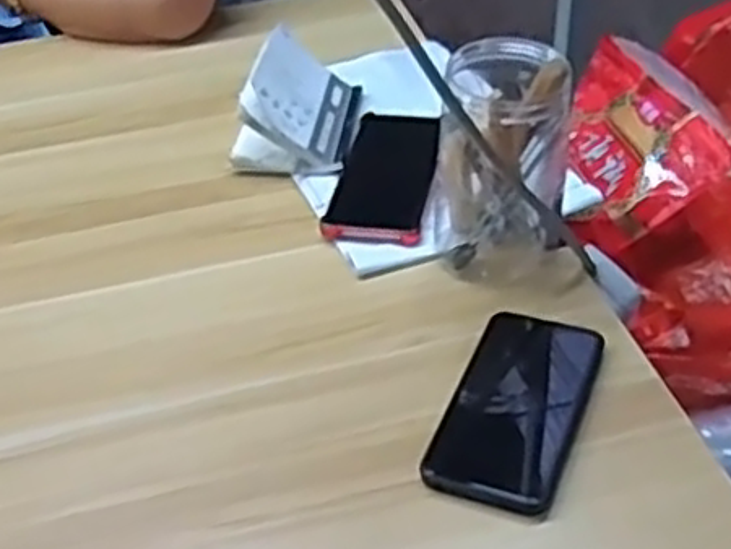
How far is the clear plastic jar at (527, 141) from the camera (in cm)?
69.5
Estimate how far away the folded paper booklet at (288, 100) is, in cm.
86.5
